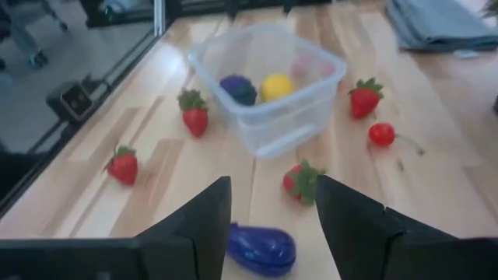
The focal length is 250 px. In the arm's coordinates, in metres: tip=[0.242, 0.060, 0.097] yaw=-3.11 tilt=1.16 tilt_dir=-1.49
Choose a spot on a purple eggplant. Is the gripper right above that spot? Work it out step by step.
Purple eggplant: at (262, 246)
Where the gripper would land: (280, 263)
Error right in the image ≈ -0.012 m
Error up in the image ≈ 0.010 m
Image right, in the arm's axes = (cos(yaw), sin(yaw)) = (cos(-3.11), sin(-3.11)) = (-1.000, -0.032)
Image up, in the arm's axes = (-sin(yaw), cos(yaw)) = (0.032, -1.000)
Move = error right * image right + error up * image up = -0.012 * (-1.000, -0.032) + 0.010 * (0.032, -1.000) = (0.012, -0.010) m
New position = tip + move = (0.242, 0.060) + (0.012, -0.010) = (0.254, 0.050) m
Distance to move = sqrt(0.012^2 + (-0.010)^2) = 0.016 m
Lined up (within 0.02 m)? 0.016 < 0.02, so yes
